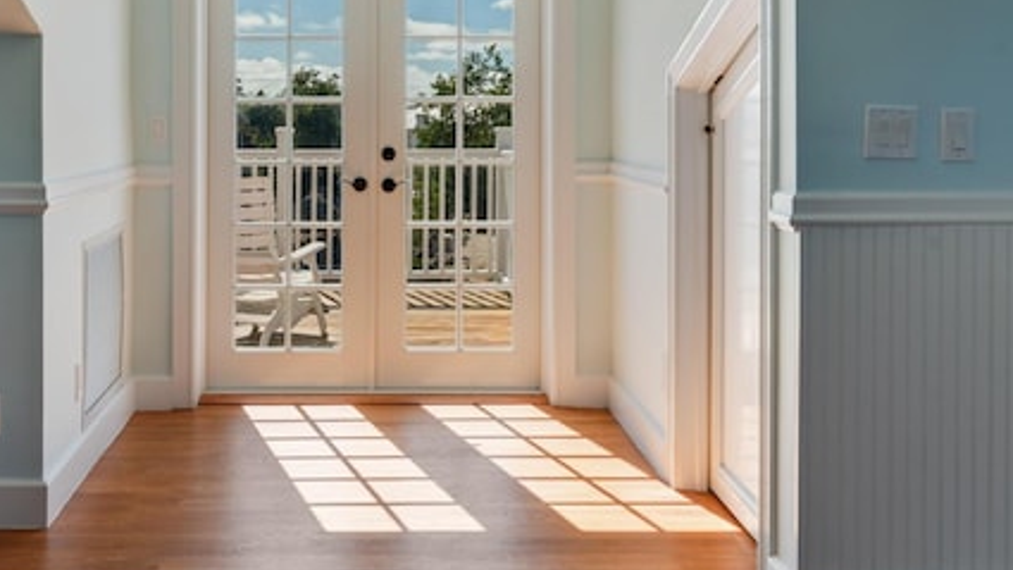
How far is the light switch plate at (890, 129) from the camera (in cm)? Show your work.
Edges: (890, 105), (890, 159)
True size ~ 11.8 cm
Apparent size = 159 - 105 = 54 px
Focal length ~ 1060 px
Distance from the camera = focal length * true size / apparent size = 1060 * 11.8 / 54 = 231.6 cm
